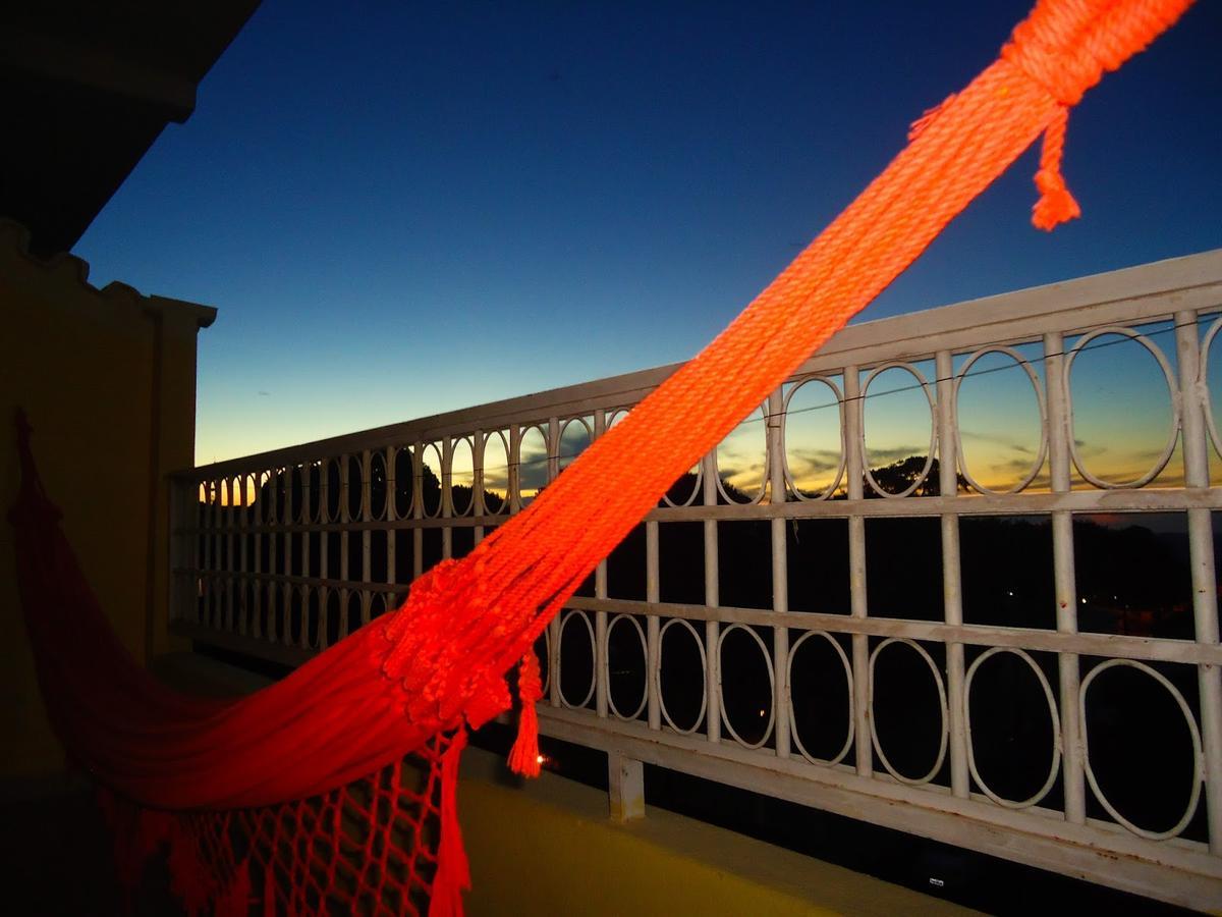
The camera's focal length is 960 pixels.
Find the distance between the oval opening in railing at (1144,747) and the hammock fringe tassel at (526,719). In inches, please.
About 26.6 inches, straight-line.
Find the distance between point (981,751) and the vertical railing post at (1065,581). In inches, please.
About 9.3 inches, straight-line.
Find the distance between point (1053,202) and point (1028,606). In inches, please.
About 23.1 inches, straight-line.
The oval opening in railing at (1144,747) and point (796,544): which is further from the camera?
Point (796,544) is the more distant one.
